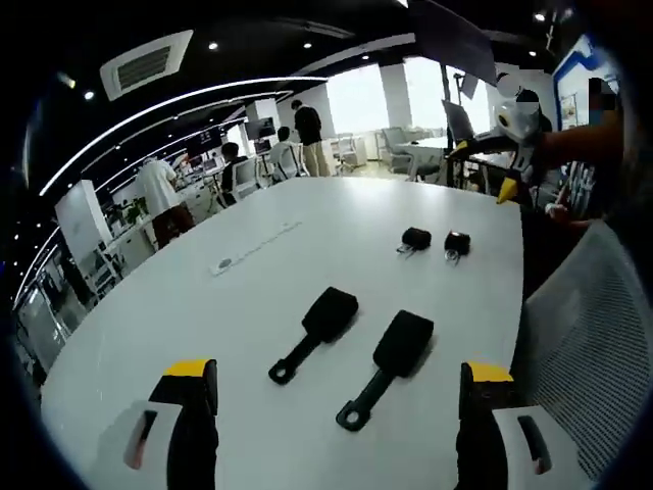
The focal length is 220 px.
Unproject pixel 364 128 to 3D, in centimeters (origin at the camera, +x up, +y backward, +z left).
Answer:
(327.8, -464.7, -70.4)

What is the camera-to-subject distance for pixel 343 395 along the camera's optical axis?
0.213m

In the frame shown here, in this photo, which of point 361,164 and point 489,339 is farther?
point 361,164

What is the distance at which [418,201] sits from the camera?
0.673 meters

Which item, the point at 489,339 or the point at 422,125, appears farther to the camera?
the point at 422,125

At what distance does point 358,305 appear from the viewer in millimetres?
318

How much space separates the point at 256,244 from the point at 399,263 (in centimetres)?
39.6

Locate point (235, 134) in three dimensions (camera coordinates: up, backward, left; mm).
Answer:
(3736, -5141, 3017)

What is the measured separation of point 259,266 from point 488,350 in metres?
0.471

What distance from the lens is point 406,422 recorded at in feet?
0.563

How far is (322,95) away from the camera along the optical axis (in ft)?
15.748

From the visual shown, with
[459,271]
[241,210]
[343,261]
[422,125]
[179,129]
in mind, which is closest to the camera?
[459,271]

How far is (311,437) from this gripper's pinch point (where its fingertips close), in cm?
14.5

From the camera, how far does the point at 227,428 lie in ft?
0.585

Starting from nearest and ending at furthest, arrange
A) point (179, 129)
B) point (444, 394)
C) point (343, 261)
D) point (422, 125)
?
point (444, 394) → point (343, 261) → point (422, 125) → point (179, 129)

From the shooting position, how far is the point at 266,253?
0.526 metres

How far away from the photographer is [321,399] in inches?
8.34

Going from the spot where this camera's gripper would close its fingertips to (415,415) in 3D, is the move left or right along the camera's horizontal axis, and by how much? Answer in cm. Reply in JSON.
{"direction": "right", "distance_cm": 8.1}

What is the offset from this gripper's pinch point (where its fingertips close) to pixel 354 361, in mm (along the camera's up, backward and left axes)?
(-70, -135, -19)

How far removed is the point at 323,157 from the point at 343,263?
3417 millimetres

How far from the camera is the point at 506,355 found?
0.647 feet

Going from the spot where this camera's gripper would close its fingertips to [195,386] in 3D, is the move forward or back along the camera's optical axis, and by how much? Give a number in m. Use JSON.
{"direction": "back", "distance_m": 0.050}

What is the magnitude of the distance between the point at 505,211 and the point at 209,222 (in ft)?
4.029

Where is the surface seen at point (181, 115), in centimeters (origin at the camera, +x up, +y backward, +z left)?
(383.2, -365.9, 414.0)

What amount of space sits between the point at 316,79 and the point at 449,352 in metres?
6.379

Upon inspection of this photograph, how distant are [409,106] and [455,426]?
5.165 metres

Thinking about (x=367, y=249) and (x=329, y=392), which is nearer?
(x=329, y=392)
